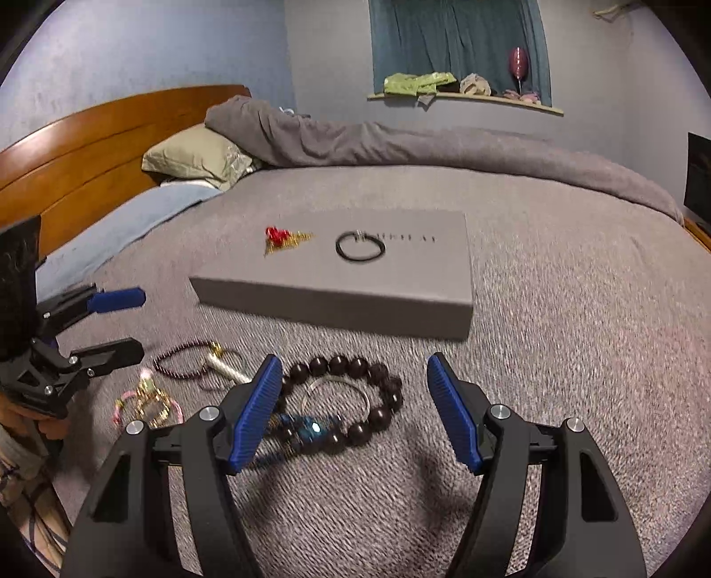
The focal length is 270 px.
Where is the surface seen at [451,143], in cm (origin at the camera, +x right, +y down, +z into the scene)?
(29.3, -44.0, 68.7)

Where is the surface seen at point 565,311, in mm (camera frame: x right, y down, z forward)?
(189, 18, 190)

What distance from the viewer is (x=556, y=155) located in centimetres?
56.5

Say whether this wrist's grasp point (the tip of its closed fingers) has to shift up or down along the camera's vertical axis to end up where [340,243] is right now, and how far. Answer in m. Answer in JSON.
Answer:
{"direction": "up", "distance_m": 0.085}

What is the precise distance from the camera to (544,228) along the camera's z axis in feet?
1.099

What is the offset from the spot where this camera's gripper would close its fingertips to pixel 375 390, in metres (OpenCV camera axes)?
(0.014, 0.028, 0.042)

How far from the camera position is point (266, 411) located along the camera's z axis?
0.311 ft

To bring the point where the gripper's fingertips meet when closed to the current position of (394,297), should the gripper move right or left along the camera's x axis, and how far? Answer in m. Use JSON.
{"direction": "right", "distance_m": 0.029}

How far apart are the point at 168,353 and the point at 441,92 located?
2.273m

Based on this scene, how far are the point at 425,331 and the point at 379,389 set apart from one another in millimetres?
59

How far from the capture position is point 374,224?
11.79 inches

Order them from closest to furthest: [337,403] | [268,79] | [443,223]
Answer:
[337,403] → [443,223] → [268,79]

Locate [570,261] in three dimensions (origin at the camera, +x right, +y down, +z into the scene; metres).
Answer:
(0.264, -0.037, 0.253)

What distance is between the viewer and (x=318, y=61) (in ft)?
5.476

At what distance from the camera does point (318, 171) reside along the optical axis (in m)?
0.799

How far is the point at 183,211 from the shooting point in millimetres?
688

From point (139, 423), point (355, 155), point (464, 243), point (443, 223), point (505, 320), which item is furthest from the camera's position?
point (355, 155)

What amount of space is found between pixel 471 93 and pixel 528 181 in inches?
68.24

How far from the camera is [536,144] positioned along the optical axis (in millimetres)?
622

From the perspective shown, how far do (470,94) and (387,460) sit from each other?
242.6cm

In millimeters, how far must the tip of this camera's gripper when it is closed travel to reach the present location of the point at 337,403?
51

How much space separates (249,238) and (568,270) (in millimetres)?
389

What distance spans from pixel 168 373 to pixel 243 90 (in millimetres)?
1819

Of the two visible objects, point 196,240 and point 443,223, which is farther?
point 196,240

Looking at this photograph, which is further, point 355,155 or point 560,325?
point 355,155

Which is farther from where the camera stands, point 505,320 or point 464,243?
point 464,243

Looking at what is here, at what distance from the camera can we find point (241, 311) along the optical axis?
0.260 meters
